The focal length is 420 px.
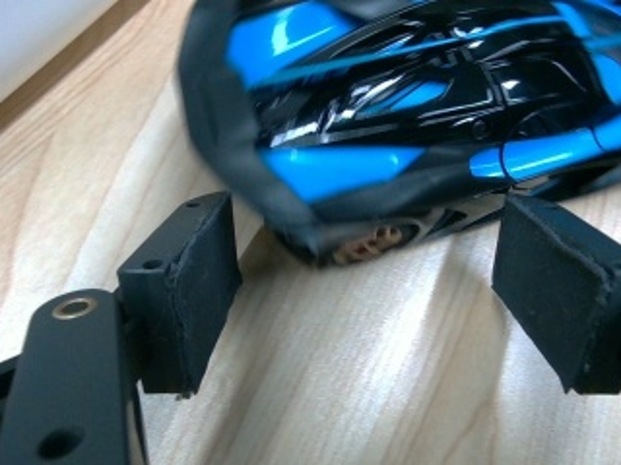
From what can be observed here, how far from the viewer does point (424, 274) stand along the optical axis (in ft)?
0.353

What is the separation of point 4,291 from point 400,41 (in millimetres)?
111

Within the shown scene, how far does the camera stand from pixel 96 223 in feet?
0.372

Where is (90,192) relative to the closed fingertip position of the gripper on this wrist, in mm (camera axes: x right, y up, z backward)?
(-76, 13, -6)

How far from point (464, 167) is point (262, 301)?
0.058m

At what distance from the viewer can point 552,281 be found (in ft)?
0.244

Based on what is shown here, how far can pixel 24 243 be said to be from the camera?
0.111 m

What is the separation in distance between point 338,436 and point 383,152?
0.065 m

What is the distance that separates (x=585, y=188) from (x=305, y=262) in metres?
0.076

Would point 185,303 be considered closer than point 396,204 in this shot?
Yes

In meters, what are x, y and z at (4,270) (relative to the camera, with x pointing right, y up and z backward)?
(-0.075, -0.009, -0.108)

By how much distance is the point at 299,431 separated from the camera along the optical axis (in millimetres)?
93

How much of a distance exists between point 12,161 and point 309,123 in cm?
8.6

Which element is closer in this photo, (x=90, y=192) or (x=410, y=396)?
(x=410, y=396)

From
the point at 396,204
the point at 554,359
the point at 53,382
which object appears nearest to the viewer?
the point at 53,382

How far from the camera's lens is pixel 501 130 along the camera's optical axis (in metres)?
0.098

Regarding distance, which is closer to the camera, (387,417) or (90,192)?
(387,417)

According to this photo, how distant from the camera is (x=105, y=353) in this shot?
2.30 inches

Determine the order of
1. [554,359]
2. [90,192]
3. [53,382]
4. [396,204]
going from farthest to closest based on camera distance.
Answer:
[90,192] > [396,204] > [554,359] > [53,382]

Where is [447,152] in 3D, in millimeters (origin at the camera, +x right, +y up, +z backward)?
(33, 19, -98)

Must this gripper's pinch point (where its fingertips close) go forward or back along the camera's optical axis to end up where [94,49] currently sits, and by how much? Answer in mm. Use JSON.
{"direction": "forward", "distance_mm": 27}

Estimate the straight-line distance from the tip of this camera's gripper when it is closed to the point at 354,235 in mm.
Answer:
14

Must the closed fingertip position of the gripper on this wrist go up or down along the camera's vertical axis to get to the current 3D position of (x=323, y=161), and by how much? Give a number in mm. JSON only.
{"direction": "up", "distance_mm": 18}

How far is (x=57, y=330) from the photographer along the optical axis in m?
0.063

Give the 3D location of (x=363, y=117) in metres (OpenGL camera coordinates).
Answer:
(0.012, 0.026, -0.094)

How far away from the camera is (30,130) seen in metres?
0.125
